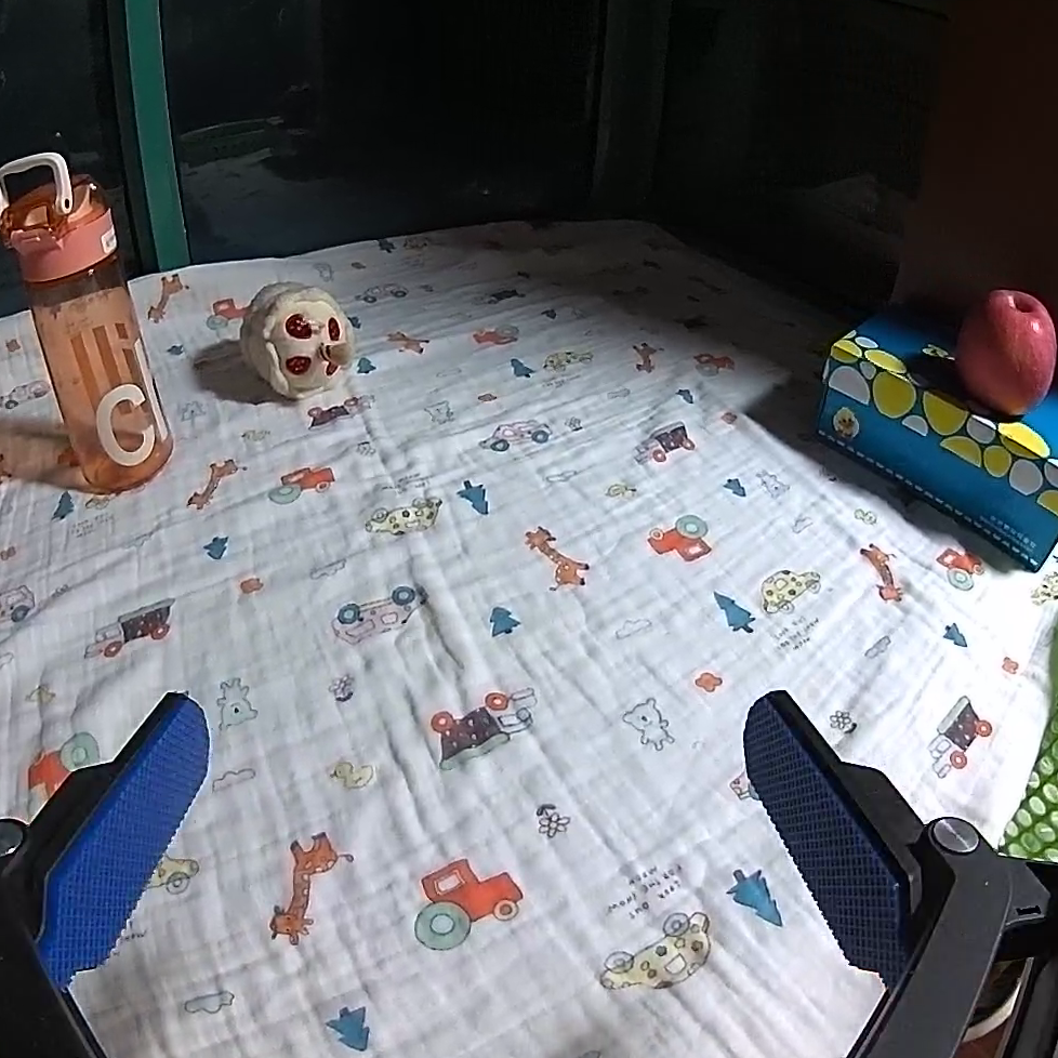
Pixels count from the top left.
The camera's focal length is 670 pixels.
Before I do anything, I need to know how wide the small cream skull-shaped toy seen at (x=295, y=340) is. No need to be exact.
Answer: Around 3 inches.
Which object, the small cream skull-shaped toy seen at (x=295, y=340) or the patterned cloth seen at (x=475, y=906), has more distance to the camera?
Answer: The small cream skull-shaped toy.
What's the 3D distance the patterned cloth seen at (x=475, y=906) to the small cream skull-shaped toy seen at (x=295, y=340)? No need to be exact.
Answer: Around 15 inches.
